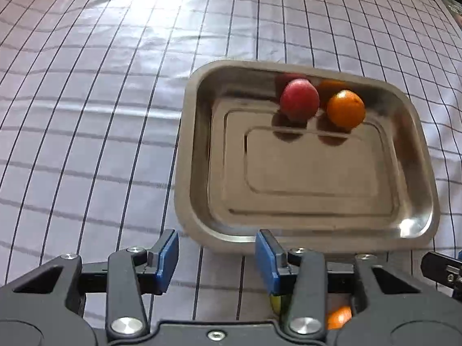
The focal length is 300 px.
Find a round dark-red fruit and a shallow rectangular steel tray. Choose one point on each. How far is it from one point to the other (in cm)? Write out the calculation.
Round dark-red fruit: at (299, 100), depth ≈ 27.9 cm
Shallow rectangular steel tray: at (308, 222), depth ≈ 26.4 cm
Difference in the image plane ≈ 11.4 cm
Depth difference = 27.9 - 26.4 = 1.5 cm
Total distance = √(difference in the image plane² + depth difference²) = √(11.4² + 1.5²) = 11.5 cm
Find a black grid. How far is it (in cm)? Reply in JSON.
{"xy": [52, 104], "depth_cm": 29.5}
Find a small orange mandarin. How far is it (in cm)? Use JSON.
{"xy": [346, 108], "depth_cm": 28.2}
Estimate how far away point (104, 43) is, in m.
0.336
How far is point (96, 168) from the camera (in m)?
0.270
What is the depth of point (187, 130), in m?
0.255
